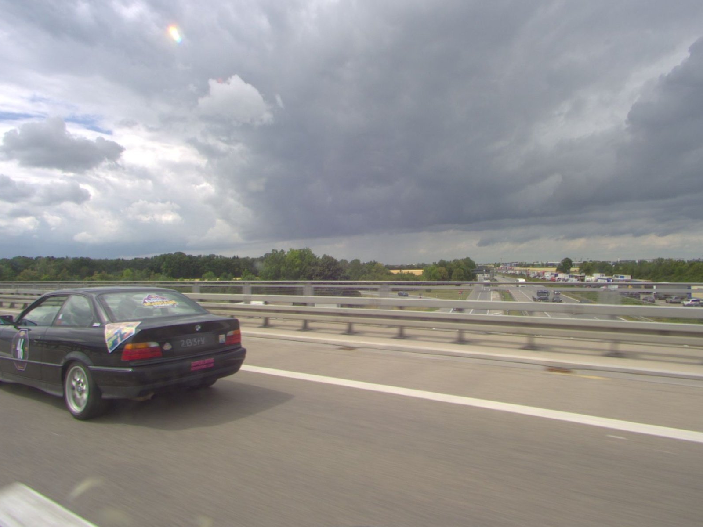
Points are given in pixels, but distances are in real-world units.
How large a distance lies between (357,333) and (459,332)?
2451mm

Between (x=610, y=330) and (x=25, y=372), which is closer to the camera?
(x=25, y=372)

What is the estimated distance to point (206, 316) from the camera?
4.88m

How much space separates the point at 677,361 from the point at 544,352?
1.93 metres

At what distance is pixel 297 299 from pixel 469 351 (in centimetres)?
466

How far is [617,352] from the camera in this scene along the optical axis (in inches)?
284

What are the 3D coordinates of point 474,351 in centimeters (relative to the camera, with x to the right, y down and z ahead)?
(222, 154, 770)

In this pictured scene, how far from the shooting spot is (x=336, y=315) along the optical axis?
986cm

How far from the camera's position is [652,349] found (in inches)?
293

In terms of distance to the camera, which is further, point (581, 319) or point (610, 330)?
point (581, 319)

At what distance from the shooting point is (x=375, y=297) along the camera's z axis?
35.4 feet

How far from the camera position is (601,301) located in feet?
26.4

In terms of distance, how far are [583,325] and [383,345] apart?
11.8 feet

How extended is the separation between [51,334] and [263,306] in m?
6.28

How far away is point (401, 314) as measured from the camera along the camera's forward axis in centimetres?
891

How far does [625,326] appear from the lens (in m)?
6.76

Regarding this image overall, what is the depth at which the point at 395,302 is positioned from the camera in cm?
927

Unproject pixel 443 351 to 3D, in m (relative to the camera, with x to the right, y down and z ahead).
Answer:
(1.71, 1.55, 7.88)

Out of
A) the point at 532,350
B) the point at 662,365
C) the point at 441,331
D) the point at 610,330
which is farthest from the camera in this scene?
the point at 441,331

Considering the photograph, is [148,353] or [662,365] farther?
[662,365]

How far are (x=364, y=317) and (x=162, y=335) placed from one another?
5845 mm

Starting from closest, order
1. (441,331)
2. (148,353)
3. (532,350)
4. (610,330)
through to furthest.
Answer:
(148,353)
(610,330)
(532,350)
(441,331)

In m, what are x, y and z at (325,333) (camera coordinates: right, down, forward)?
(-0.61, 1.58, 10.16)
